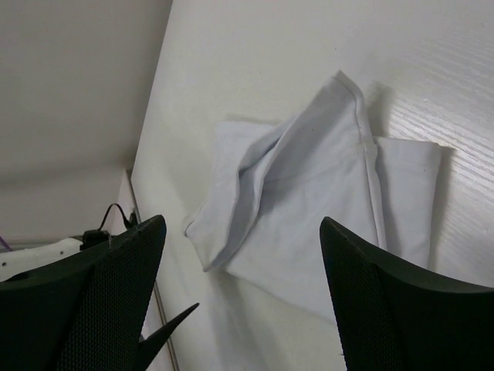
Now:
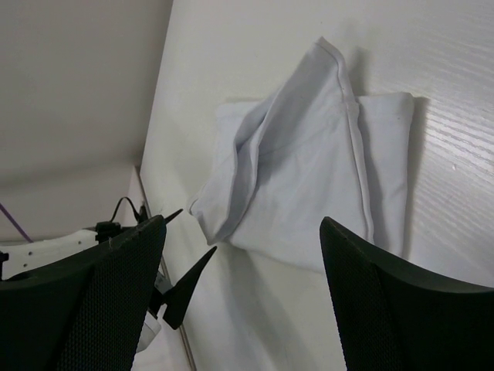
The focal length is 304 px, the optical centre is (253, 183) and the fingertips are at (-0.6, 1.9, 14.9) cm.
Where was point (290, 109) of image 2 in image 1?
[301, 141]
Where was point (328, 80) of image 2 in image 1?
[344, 116]
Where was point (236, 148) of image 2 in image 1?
[238, 175]
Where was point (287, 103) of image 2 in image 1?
[298, 135]
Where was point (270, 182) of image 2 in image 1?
[273, 212]
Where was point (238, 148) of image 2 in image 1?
[241, 173]
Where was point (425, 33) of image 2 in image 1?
[456, 77]
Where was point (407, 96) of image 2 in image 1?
[434, 147]
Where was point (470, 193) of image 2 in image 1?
out of view
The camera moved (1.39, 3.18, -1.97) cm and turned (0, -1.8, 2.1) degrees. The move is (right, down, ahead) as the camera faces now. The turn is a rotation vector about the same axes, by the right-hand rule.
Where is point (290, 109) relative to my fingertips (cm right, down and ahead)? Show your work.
In image 1: (301, 141)
Lens distortion: small
Corrected for the turn = (301, 141) rotated by (0, 1.8, -2.1) degrees = (309, 139)
Shift in y = 139 − 109 = 30 px
Pixels from centre = 139 − 183 = -44 px
Depth = (focal length × move down − pixels from centre × move ahead) ÷ shift = (304 × 3.18 − (-44) × (-1.97)) ÷ 30 = (966.72 − 86.68) ÷ 30 = 880.04 ÷ 30 = 29.3 cm
Right of the camera = (x − centre x) × depth ÷ focal length = (290 − 253) × 29.3 ÷ 304 = 3.6 cm
Down from the camera = (y − centre y) × depth ÷ focal length = (109 − 183) × 29.3 ÷ 304 = -7.1 cm
Offset = (right, down, depth) − fingertips = (3.6, -7.1, 29.3) − (-0.6, 1.9, 14.9) = (4.2, -9.0, 14.4) cm
Between the fingers? no
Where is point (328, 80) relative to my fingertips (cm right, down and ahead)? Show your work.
In image 1: (344, 116)
Lens distortion: small
Corrected for the turn = (344, 116) rotated by (0, 1.8, -2.1) degrees = (352, 112)
Shift in y = 112 − 80 = 32 px
Pixels from centre = 112 − 183 = -71 px
Depth = (focal length × move down − pixels from centre × move ahead) ÷ shift = (304 × 3.18 − (-71) × (-1.97)) ÷ 32 = (966.72 − 139.87) ÷ 32 = 826.85 ÷ 32 = 25.8 cm
Right of the camera = (x − centre x) × depth ÷ focal length = (328 − 253) × 25.8 ÷ 304 = 6.4 cm
Down from the camera = (y − centre y) × depth ÷ focal length = (80 − 183) × 25.8 ÷ 304 = -8.7 cm
Offset = (right, down, depth) − fingertips = (6.4, -8.7, 25.8) − (-0.6, 1.9, 14.9) = (7.0, -10.6, 10.9) cm
Between the fingers? no
